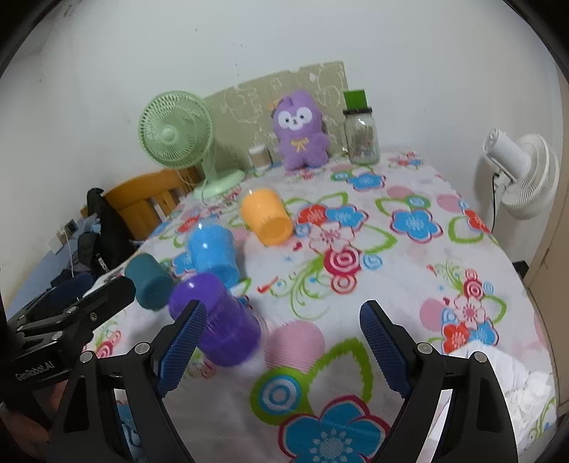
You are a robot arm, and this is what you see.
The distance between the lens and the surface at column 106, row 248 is 30.1 inches.
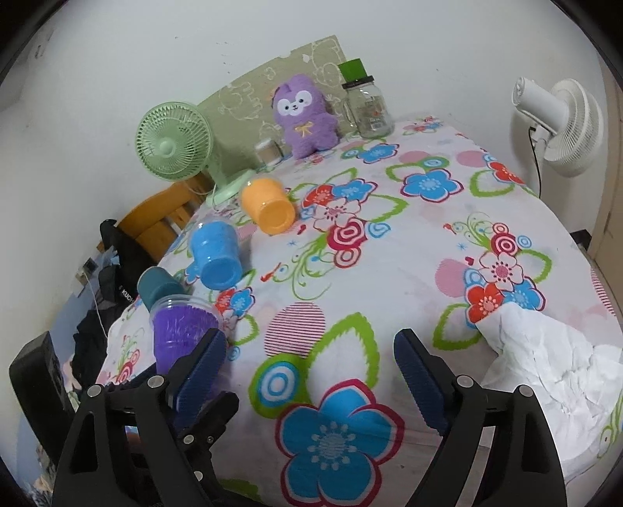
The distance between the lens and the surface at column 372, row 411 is 5.0 inches.
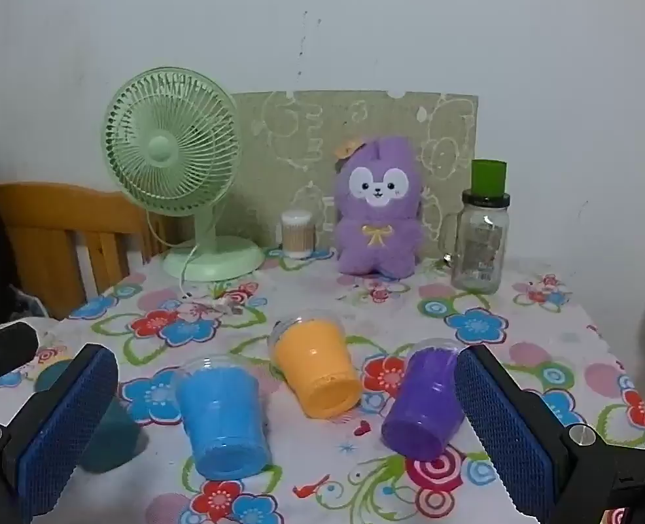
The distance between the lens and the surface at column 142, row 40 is 25.4 inches.
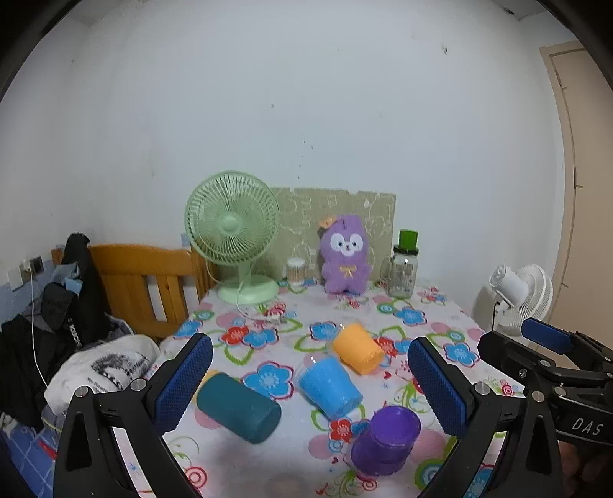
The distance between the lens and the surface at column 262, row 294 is 24.1 inches.
